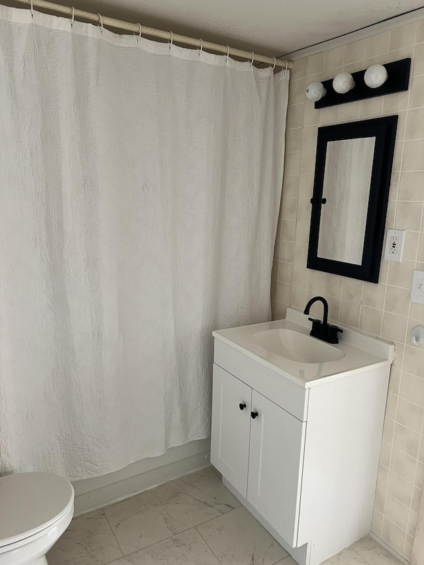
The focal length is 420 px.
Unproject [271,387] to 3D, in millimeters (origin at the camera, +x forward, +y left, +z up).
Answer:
(1744, -248, -432)

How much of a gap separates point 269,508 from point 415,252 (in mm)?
1240

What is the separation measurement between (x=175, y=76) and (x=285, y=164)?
757 millimetres

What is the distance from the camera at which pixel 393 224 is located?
176 centimetres

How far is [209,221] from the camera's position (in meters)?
2.10

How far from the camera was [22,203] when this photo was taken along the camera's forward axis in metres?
1.64

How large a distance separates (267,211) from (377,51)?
868 mm

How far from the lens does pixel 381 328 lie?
184 cm

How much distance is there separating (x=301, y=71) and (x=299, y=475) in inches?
75.3

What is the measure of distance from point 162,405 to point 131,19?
179cm

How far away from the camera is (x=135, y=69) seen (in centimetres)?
179

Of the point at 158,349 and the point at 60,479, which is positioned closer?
the point at 60,479

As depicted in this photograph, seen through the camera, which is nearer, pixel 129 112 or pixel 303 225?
pixel 129 112

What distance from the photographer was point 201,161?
2.02 metres

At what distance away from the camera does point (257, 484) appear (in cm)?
189

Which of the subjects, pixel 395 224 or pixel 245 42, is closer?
pixel 395 224

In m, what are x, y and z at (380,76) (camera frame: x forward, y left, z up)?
(1.67, -0.67, 0.81)

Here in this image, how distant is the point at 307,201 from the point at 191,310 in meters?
0.82

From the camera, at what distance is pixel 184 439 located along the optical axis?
7.39 feet

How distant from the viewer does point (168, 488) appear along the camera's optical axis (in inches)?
88.3

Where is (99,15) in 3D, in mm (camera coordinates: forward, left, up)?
(1660, 442, 1050)
